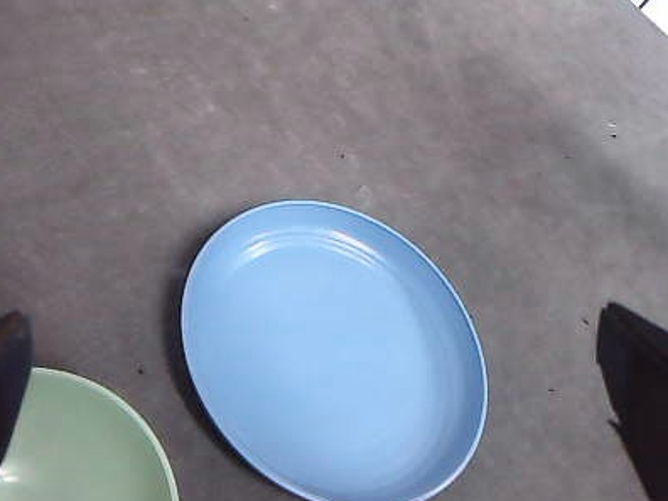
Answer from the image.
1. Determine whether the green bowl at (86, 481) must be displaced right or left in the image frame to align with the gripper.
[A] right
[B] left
[A] right
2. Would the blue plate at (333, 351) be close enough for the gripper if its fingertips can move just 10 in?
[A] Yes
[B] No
[B] No
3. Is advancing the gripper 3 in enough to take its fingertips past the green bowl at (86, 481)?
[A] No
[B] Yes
[A] No
